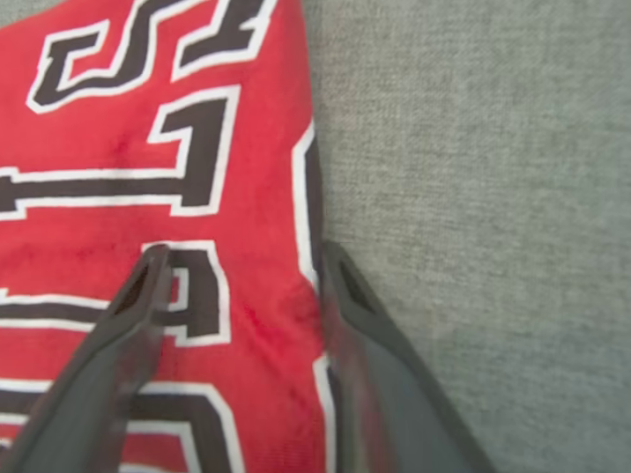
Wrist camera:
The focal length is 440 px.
Q1. Is point (13, 192) less than 20 centimetres out from the lens? (yes/no)
A1. Yes

Q2. What's the z-distance of point (278, 96) from the camera?
A2. About 9.3 centimetres

Q3. What is the depth value of point (271, 15)?
A3. About 9.2 centimetres

Q4. Can you tell how far point (617, 198) is from the camera?
A4. About 9.4 centimetres

Q5. Say the depth of point (550, 399).
A5. About 9.2 centimetres

Q6. Depth of point (174, 54) from the viewer?
A6. About 9.5 centimetres

Q7. Range to point (599, 294)?
A7. About 9.3 centimetres

